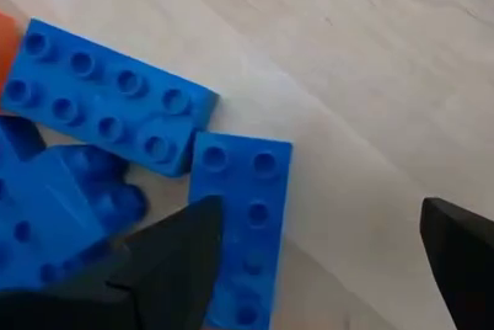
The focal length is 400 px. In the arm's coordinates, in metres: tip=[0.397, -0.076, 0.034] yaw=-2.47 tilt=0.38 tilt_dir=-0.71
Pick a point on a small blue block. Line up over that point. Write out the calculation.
Small blue block: pixel (246, 224)
Going straight down, the gripper lands at: (329, 191)
Gap right in the image ≈ -0.027 m
Gap up in the image ≈ -0.008 m
Image right, in the arm's axes = (cos(yaw), sin(yaw)) = (cos(-2.47), sin(-2.47)) = (-0.783, -0.622)
Image up, in the arm's axes = (-sin(yaw), cos(yaw)) = (0.622, -0.783)
Move = gap right × image right + gap up × image up = -0.027 × (-0.783, -0.622) + (-0.008) × (0.622, -0.783) = (0.016, 0.023) m
Target = tip + move = (0.397, -0.076) + (0.016, 0.023) = (0.413, -0.053) m
Length of the move = √(0.016² + 0.023²) = 0.028 m
Lined up already (within 0.02 m)? 0.028 ≥ 0.02, so no
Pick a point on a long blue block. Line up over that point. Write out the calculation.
Long blue block: pixel (112, 108)
Going straight down, the gripper lands at: (329, 191)
Gap right in the image ≈ -0.072 m
Gap up in the image ≈ 0.029 m
Image right, in the arm's axes = (cos(yaw), sin(yaw)) = (cos(-2.47), sin(-2.47)) = (-0.783, -0.622)
Image up, in the arm's axes = (-sin(yaw), cos(yaw)) = (0.622, -0.783)
Move = gap right × image right + gap up × image up = -0.072 × (-0.783, -0.622) + 0.029 × (0.622, -0.783) = (0.074, 0.022) m
Target = tip + move = (0.397, -0.076) + (0.074, 0.022) = (0.471, -0.054) m
Length of the move = √(0.074² + 0.022²) = 0.077 m
Lined up already (within 0.02 m)? 0.077 ≥ 0.02, so no
